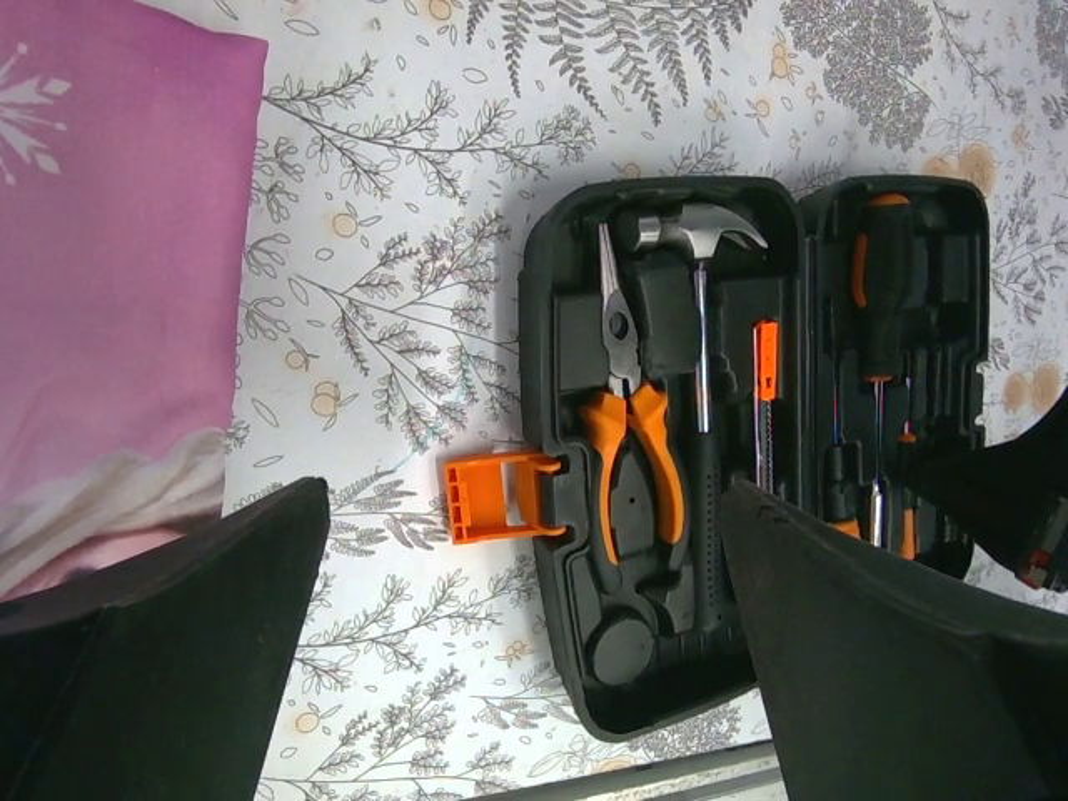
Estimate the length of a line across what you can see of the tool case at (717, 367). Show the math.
Actual size ~ 25.4 cm
Opposite edges: (717, 177), (717, 703)
Size in pixels = 703 - 177 = 526 px
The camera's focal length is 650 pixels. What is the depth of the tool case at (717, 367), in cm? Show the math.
Distance from the camera = focal length * actual size / size in pixels = 650 * 25.4 / 526 = 31.4 cm
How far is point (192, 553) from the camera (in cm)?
9.6
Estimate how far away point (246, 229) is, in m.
0.211
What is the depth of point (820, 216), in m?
0.314
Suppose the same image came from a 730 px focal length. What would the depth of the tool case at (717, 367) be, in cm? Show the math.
Distance from the camera = focal length * actual size / size in pixels = 730 * 25.4 / 526 = 35.3 cm
